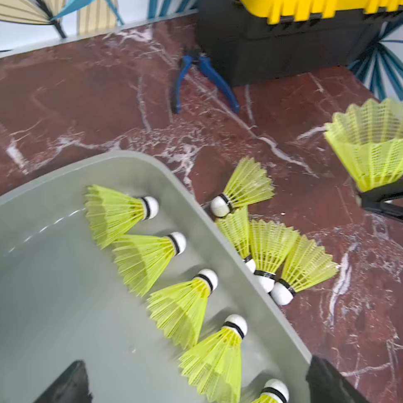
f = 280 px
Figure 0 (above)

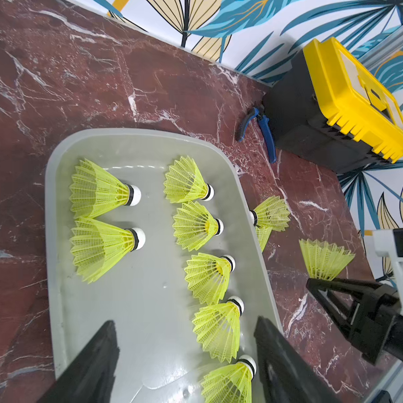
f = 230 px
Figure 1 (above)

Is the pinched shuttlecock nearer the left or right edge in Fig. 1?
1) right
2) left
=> 2) left
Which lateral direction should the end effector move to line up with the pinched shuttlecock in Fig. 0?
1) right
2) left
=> 1) right
